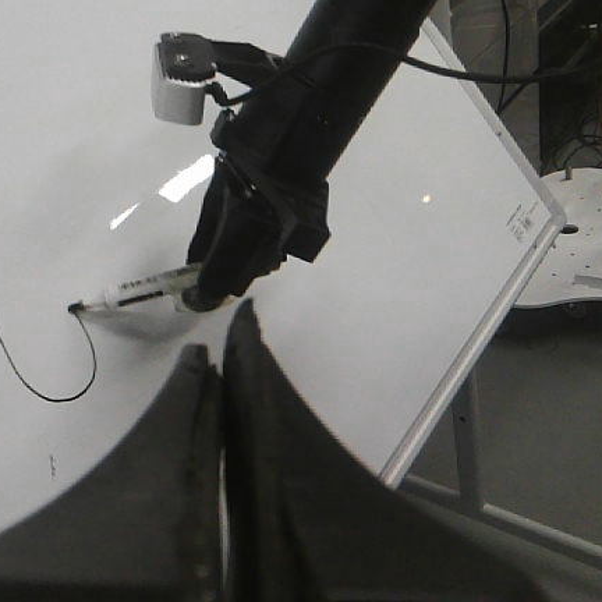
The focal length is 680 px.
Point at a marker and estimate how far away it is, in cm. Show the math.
Pixel: (169, 282)
Edge pixels: (69, 310), (198, 275)
Size in pixels = sqrt((198 - 69)^2 + (310 - 275)^2) = 134 px
Actual size: about 8.4 cm
Distance from the camera = focal length * actual size / size in pixels = 680 * 8.4 / 134 = 42.6 cm
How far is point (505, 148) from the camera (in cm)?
76.3
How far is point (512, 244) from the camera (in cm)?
70.3
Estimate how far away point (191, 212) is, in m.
0.499
